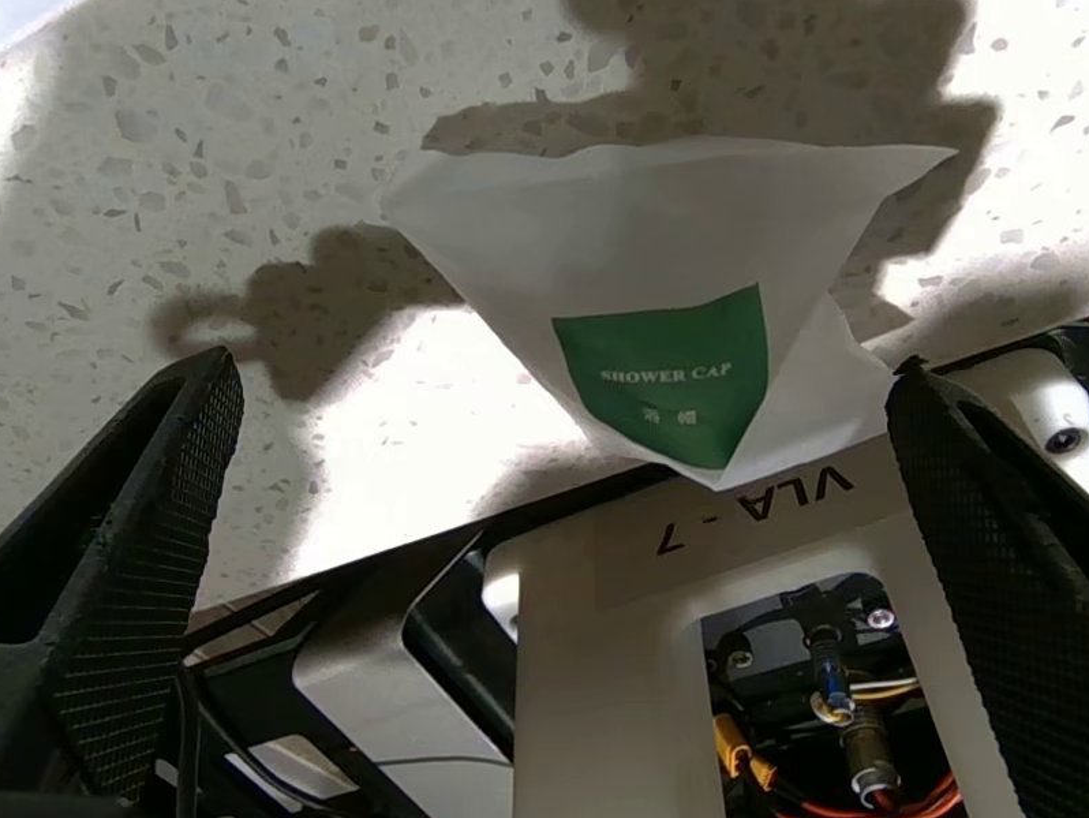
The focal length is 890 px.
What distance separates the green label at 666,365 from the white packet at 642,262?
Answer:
Roughly 1.5 cm
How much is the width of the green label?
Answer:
Roughly 2.7 cm
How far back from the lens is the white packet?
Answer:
Roughly 11.6 cm
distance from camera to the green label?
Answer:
Roughly 12.3 cm
